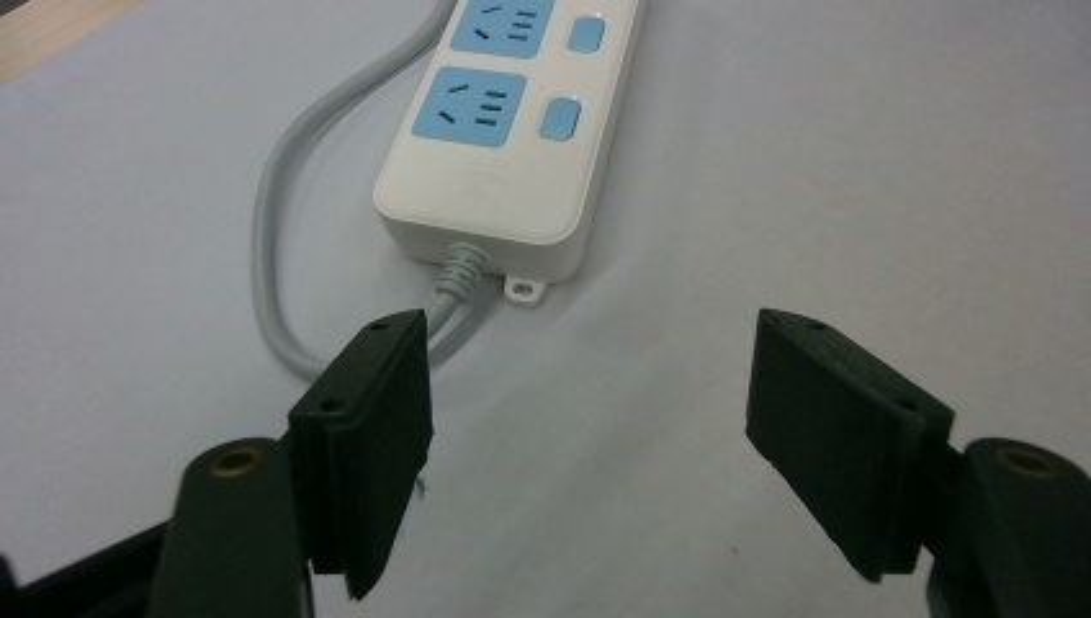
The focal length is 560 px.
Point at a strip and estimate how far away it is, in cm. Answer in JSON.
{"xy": [497, 142], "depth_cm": 18.9}
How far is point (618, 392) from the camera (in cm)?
18.2
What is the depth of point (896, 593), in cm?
15.1
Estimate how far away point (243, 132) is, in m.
0.240
